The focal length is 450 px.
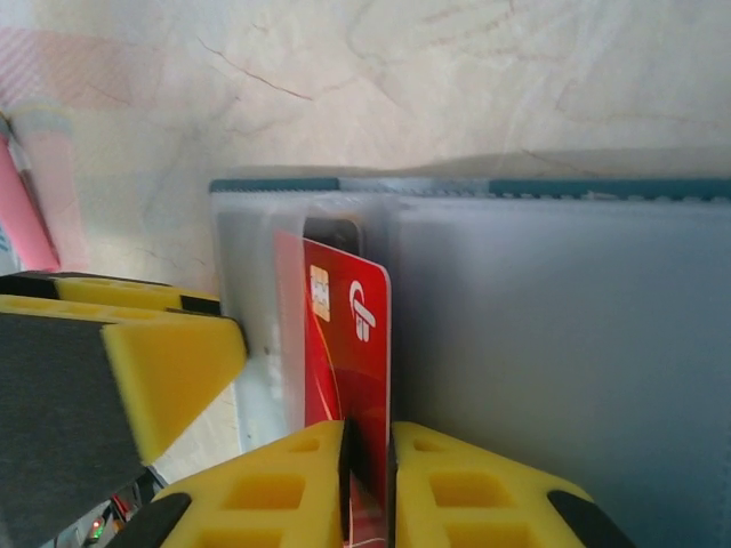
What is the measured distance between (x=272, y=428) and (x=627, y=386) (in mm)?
101

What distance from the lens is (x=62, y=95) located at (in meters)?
0.265

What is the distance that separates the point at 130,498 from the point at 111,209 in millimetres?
213

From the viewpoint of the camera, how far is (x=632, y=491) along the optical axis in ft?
0.239

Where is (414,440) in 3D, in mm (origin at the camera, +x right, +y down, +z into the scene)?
(10, 29, 80)

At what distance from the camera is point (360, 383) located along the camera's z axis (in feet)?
0.283

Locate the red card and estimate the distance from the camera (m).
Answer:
[344,331], 0.090 m

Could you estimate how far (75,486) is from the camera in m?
0.102

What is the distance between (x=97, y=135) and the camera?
9.21 inches

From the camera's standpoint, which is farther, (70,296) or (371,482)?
(70,296)

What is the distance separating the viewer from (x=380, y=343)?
7.9cm

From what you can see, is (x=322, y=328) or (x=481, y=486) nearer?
(x=481, y=486)

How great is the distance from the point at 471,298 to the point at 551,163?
30 millimetres

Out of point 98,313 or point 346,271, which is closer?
point 346,271

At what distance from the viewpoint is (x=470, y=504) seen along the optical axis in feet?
0.234

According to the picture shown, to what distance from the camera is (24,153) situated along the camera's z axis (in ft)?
1.252

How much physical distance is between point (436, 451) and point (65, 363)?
0.083 m

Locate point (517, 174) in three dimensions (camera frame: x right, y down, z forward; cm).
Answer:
(2.7, -1.8, 7.8)
